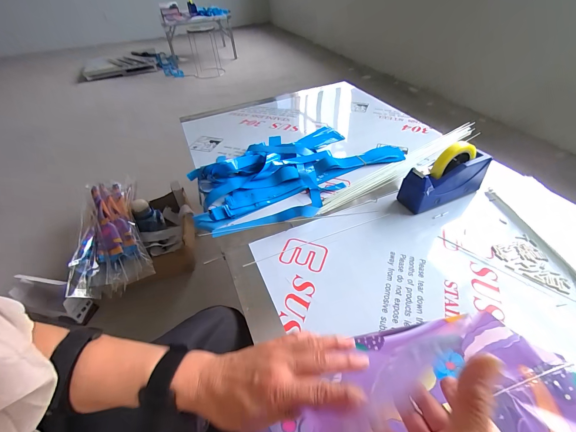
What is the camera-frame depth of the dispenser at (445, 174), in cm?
63.6
